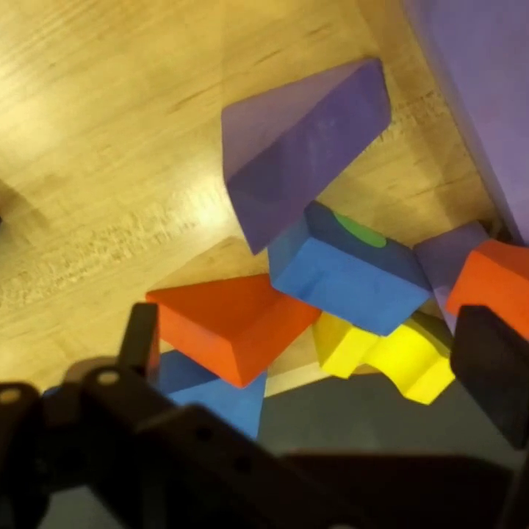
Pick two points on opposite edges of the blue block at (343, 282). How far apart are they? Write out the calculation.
Physical size ≈ 5.1 cm
Endpoints: (328, 313), (369, 230)
Size in pixels = √((369 − 328)² + (313 − 230)²) = 93 px
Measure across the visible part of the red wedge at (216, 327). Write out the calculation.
Physical size ≈ 6.0 cm
Endpoints: (194, 360), (253, 275)
Size in pixels = √((253 − 194)² + (360 − 275)²) = 103 px
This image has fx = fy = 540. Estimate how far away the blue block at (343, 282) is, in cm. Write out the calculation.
Depth = focal length × physical size ÷ size in pixels = 540 × 5.1 ÷ 93 = 29.6 cm
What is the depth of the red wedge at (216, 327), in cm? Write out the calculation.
Depth = focal length × physical size ÷ size in pixels = 540 × 6.0 ÷ 103 = 31.5 cm
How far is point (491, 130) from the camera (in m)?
0.224
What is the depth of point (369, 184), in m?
0.283
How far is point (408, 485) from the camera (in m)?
0.087
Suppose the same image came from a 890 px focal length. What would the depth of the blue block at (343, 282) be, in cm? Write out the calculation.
Depth = focal length × physical size ÷ size in pixels = 890 × 5.1 ÷ 93 = 48.8 cm
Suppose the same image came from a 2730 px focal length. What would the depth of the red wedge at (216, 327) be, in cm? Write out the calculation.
Depth = focal length × physical size ÷ size in pixels = 2730 × 6.0 ÷ 103 = 159.0 cm
